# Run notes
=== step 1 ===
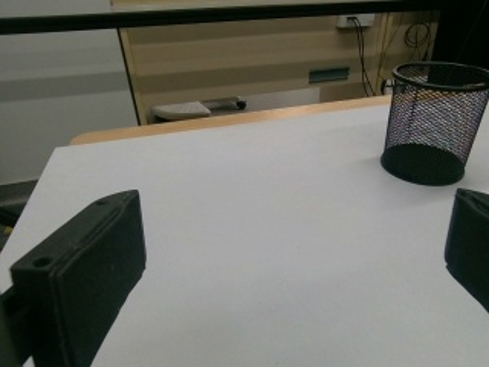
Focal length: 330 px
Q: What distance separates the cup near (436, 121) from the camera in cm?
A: 28.8 cm.
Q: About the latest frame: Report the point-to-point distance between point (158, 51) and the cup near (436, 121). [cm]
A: 128.7 cm.
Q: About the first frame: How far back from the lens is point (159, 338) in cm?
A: 19.5 cm.
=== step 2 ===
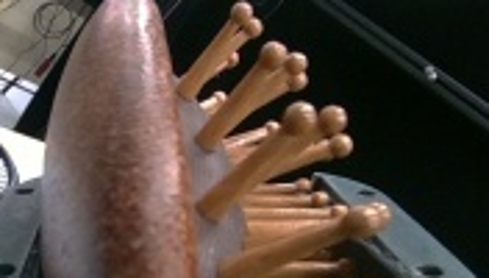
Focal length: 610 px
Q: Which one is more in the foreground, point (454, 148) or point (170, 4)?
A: Point (454, 148).
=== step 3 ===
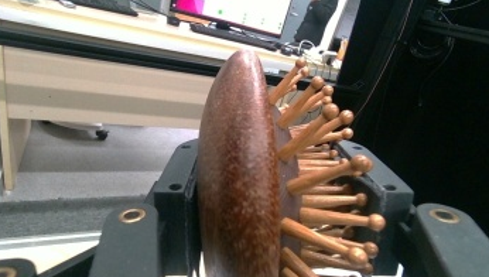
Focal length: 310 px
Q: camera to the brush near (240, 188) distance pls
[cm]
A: 6.8 cm.
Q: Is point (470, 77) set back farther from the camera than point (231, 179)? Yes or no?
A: Yes.
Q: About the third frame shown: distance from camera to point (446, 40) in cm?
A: 120.9 cm.
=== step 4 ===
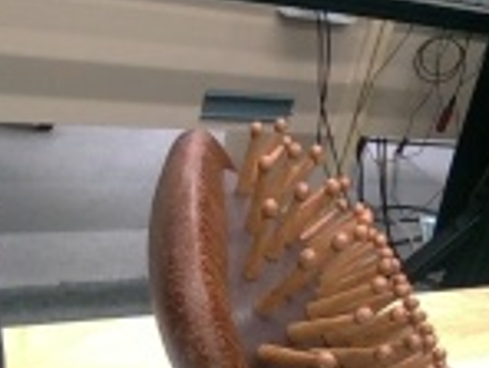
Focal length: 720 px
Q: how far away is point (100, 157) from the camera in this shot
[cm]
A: 206.4 cm.
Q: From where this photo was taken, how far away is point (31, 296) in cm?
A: 144.4 cm.
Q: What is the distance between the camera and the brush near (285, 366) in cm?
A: 11.3 cm.
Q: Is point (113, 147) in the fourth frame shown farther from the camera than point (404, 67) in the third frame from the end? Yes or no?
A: Yes.
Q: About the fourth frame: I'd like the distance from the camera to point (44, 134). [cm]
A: 212.9 cm.
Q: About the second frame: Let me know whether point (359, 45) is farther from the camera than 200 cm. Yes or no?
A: No.
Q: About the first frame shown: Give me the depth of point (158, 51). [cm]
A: 136.1 cm.
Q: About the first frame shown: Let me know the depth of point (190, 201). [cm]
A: 31.4 cm.
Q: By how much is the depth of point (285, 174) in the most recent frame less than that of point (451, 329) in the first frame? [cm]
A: 5.4 cm.
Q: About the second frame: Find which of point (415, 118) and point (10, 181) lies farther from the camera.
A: Point (415, 118).
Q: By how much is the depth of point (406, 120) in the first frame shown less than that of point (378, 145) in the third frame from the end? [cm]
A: 106.9 cm.
